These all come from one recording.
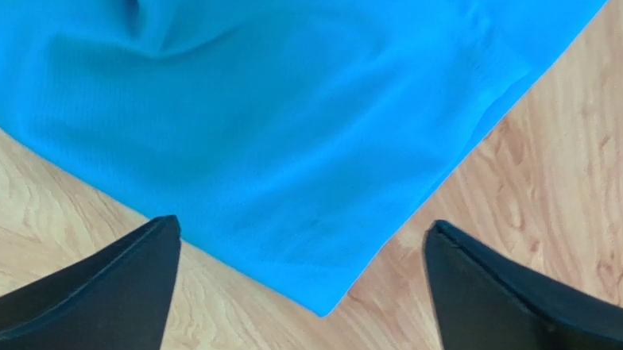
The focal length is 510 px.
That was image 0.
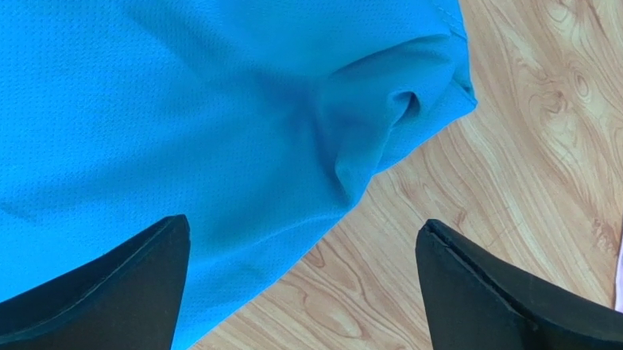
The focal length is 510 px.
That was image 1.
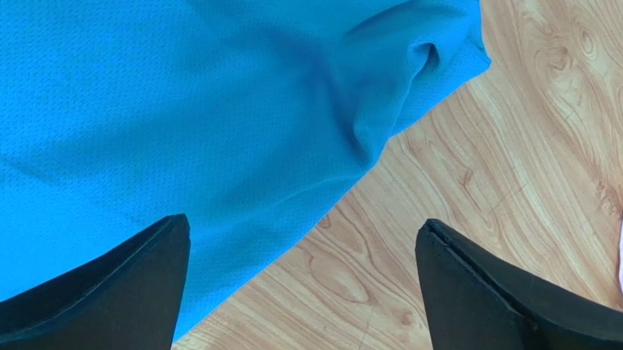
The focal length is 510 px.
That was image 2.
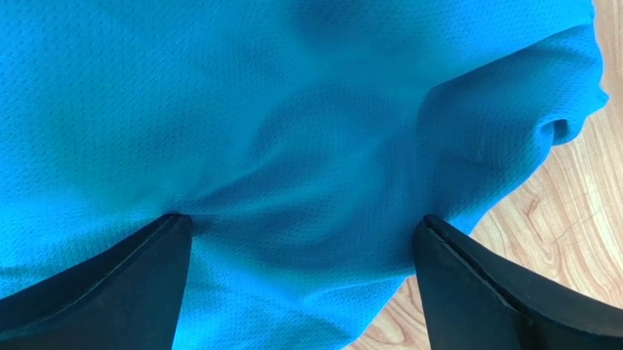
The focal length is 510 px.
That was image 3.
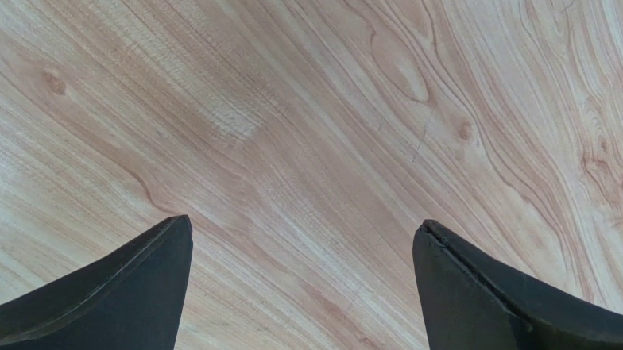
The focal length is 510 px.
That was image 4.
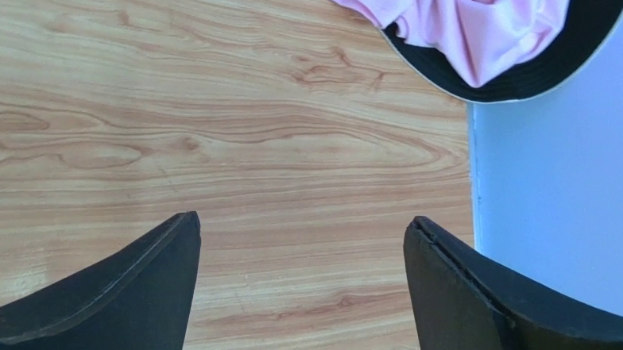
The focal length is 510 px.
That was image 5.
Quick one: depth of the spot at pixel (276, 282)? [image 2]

I'd say 242mm.

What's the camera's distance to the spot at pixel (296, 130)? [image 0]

I'd estimate 220mm.

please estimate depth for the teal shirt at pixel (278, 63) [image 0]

206mm or so.

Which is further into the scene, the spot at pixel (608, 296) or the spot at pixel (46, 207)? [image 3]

My answer is the spot at pixel (608, 296).

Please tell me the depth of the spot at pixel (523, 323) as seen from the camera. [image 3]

Estimated at 77mm.

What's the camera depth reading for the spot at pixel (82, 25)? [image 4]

Somewhere near 168mm.

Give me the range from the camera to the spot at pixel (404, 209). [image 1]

254mm.

